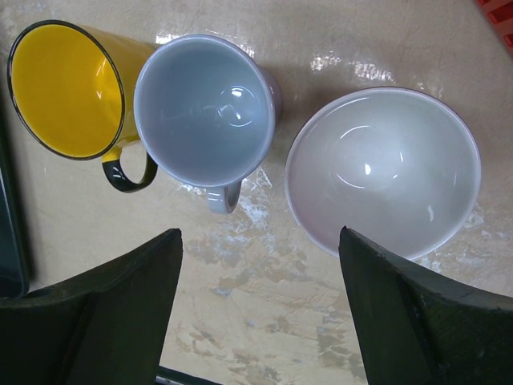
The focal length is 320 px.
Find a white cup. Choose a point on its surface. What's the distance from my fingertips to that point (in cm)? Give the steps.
Where the fingertips would meet: at (259, 235), depth ≈ 14.9 cm
White cup: at (383, 172), depth ≈ 25.3 cm
Forward = object depth - fingertip depth = 25.3 - 14.9 = 10.4 cm
Right of the fingertips ≈ 9.8 cm
Down from the fingertips ≈ -3.8 cm
Distance = √(forward² + right² + down²) = √(10.4² + 9.8² + (-3.8)²) = 14.8 cm
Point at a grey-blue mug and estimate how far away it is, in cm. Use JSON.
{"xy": [204, 108], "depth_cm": 23.9}
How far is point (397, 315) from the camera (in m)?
0.09
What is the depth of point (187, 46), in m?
0.17
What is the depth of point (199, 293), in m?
0.35
